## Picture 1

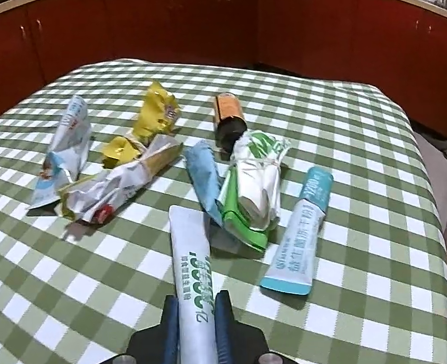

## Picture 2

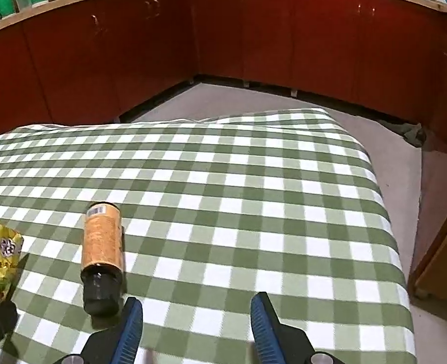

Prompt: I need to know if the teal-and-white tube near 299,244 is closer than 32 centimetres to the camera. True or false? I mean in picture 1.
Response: true

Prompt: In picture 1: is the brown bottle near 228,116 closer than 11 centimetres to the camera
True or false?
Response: false

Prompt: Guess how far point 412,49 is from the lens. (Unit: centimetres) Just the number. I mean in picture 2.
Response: 120.5

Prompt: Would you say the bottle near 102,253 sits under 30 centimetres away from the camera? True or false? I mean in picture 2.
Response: true

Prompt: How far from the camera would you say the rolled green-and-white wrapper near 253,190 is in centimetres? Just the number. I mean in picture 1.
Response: 15.0

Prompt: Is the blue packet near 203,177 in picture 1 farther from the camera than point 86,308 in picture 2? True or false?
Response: true

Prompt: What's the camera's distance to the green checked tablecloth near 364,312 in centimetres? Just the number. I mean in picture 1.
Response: 12.5

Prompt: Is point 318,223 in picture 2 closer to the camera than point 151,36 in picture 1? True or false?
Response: true

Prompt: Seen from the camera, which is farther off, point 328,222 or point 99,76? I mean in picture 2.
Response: point 99,76

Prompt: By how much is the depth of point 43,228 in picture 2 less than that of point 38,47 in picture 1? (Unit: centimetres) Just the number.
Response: 75.5

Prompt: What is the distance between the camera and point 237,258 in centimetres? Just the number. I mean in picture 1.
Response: 15.0

